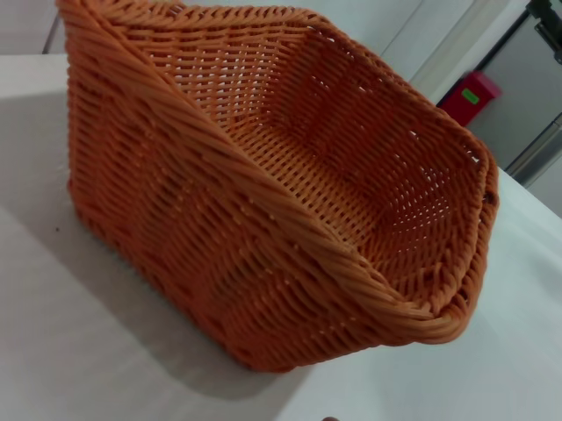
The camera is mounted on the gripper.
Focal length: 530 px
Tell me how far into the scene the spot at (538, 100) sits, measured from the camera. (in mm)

2688 mm

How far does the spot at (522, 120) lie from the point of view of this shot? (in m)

2.745 m

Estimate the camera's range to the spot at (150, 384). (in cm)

21.3 cm

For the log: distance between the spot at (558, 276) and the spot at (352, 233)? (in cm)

33.8 cm

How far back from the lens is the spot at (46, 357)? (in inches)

7.8 in

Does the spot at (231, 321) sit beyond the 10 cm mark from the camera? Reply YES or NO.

YES

